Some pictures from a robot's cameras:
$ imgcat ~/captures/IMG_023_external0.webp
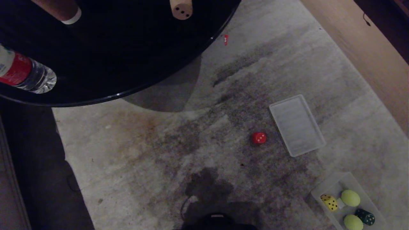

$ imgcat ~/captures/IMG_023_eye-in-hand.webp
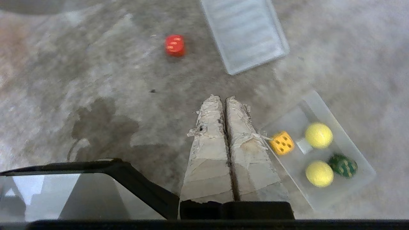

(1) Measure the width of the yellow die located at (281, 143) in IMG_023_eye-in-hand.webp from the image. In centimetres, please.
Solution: 5.4 cm
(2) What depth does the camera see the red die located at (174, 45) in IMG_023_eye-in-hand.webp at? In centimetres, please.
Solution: 55.5 cm
